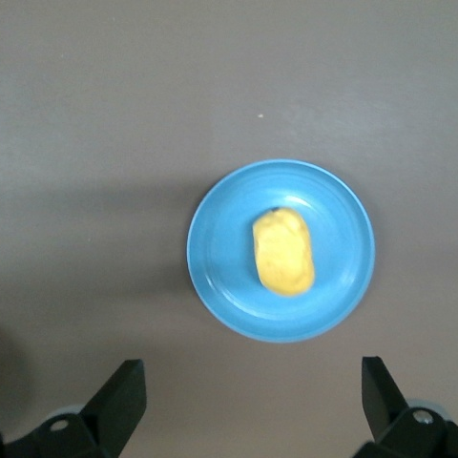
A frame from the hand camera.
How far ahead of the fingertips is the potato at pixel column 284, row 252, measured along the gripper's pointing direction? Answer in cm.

About 20.1 cm.

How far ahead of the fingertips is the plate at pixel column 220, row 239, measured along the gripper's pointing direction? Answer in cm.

About 24.1 cm.

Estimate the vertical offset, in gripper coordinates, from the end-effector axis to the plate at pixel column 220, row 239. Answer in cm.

Up: 2.3 cm.

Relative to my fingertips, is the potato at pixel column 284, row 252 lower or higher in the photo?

Higher.

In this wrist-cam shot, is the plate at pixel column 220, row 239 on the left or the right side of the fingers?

Left.

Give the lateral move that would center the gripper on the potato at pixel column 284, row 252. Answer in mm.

Right: 19 mm.

